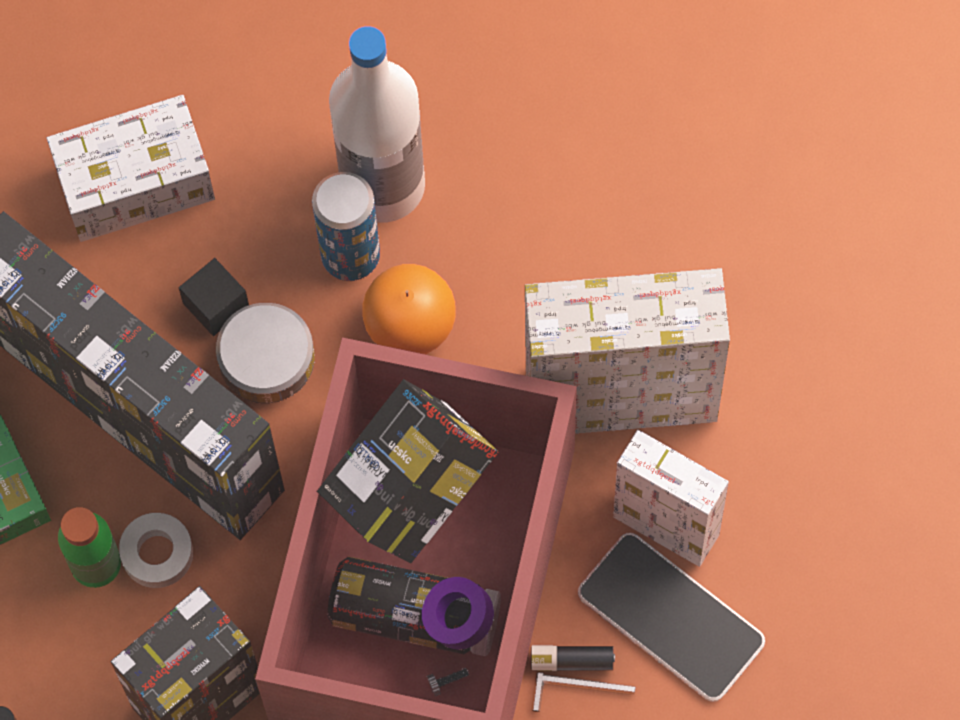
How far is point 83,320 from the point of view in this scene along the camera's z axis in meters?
2.861

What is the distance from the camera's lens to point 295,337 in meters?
3.015

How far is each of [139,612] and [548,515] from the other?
38.6cm

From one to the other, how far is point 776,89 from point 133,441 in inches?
26.35

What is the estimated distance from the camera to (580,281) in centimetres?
283.9

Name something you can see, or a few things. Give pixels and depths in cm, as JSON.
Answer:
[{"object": "bolt", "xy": [445, 680], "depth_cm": 293.0}]

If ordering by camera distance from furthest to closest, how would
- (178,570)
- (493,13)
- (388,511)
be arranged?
1. (493,13)
2. (178,570)
3. (388,511)

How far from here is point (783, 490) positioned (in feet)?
9.834

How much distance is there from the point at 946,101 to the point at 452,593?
663 millimetres

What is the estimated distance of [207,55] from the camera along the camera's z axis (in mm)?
3145

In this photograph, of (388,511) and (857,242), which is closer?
(388,511)

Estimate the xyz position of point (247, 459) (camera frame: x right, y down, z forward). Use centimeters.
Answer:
(-19.2, 8.2, 284.5)

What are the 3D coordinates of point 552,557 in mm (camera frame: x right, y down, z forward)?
(63, 171, 2981)

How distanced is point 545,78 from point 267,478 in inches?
18.71

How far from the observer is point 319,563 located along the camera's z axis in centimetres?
292.7

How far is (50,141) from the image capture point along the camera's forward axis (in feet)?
9.989

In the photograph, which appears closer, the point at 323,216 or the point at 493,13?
the point at 323,216

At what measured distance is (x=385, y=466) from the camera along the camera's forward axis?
279.5 cm
